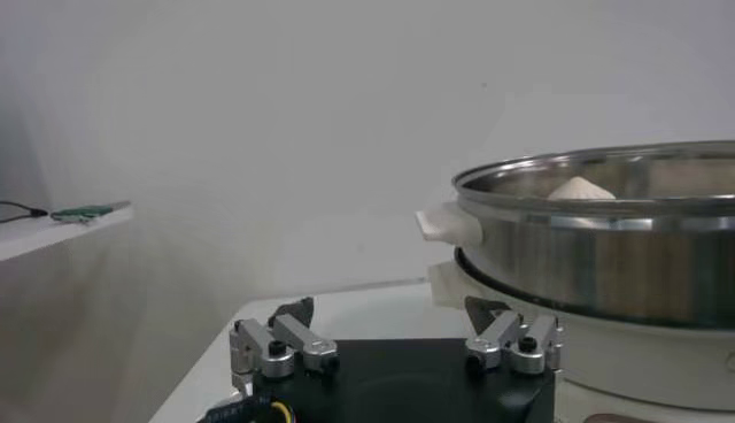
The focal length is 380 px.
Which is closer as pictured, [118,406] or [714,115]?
[714,115]

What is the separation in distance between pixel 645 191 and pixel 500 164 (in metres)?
0.159

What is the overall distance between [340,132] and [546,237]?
454 millimetres

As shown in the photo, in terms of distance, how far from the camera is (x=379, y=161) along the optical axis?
0.643 meters

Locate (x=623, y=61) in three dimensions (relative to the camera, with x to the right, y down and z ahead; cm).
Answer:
(39.7, -24.2, 58.9)

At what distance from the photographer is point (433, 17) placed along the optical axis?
58.3 cm

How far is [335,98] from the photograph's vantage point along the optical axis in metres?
0.621

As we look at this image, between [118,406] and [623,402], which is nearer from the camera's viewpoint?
[623,402]

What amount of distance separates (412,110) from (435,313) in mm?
324

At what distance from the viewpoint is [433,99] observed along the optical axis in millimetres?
613

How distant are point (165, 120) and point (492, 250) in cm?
60.0

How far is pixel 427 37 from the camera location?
1.937 feet

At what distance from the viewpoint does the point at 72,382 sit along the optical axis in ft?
2.549

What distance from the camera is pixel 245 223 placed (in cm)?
68.1

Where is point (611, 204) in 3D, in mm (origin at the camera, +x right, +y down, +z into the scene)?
(135, -6, 209)

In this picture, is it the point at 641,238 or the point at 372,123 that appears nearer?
the point at 641,238

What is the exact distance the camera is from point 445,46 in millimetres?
593
